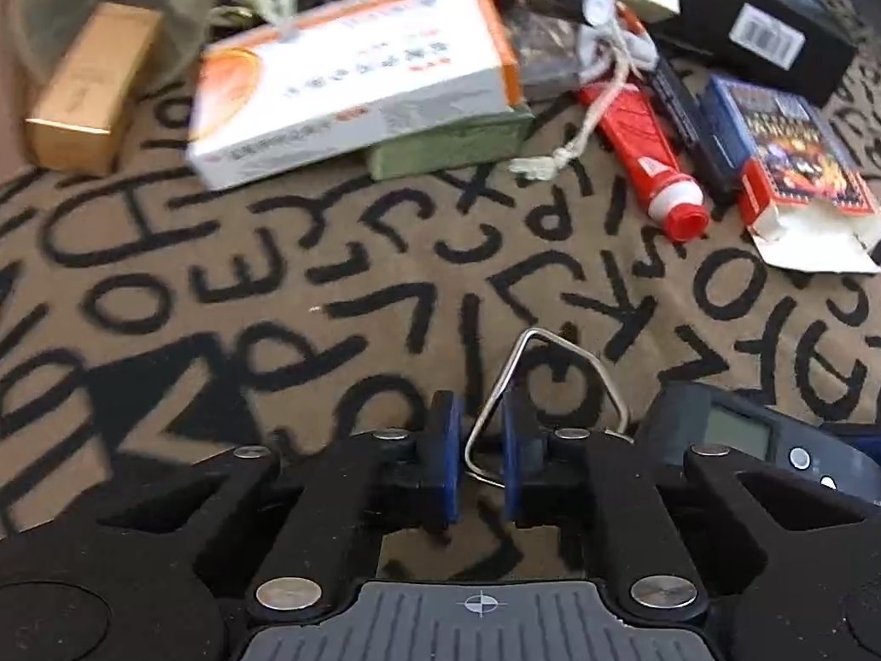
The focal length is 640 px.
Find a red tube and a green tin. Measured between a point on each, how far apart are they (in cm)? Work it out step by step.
Red tube: pixel (647, 154), depth ~ 25.2 cm
Green tin: pixel (451, 154), depth ~ 23.5 cm
Difference in the image plane ~ 7.9 cm
Depth difference = 25.2 - 23.5 = 1.7 cm
Distance = sqrt(difference in the image plane**2 + depth difference**2) = sqrt(7.9**2 + 1.7**2) = 8.1 cm
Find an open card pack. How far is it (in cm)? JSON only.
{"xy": [801, 171], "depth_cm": 25.0}
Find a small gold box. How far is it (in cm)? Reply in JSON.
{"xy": [88, 91], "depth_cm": 19.6}
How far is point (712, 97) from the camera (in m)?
0.285
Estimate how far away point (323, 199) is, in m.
0.217
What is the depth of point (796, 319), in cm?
21.4
